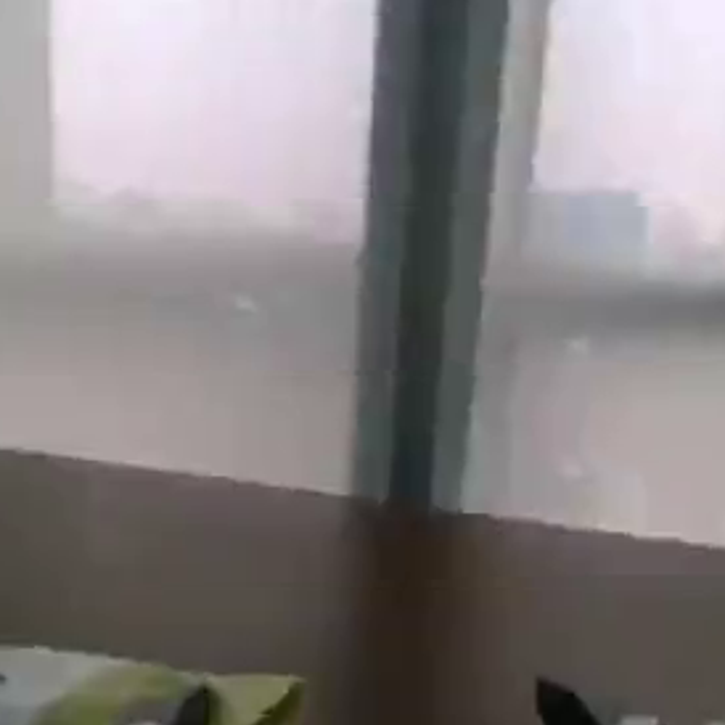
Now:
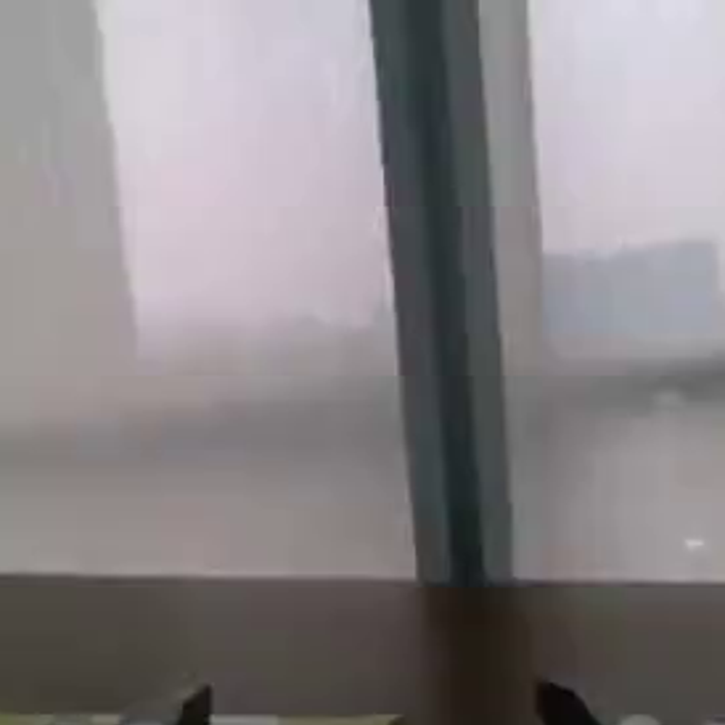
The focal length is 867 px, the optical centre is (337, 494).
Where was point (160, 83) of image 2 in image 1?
out of view
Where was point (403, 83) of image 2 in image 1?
out of view
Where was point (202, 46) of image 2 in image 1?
out of view
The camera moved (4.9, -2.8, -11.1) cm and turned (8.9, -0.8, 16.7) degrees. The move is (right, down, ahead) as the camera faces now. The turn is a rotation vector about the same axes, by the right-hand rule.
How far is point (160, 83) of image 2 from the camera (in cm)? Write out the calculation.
Same point in image 1: out of view, so can't triangulate
Estimated depth ≈ 72.7 cm
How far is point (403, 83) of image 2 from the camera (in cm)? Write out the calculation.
Same point in image 1: out of view, so can't triangulate
Estimated depth ≈ 65.1 cm
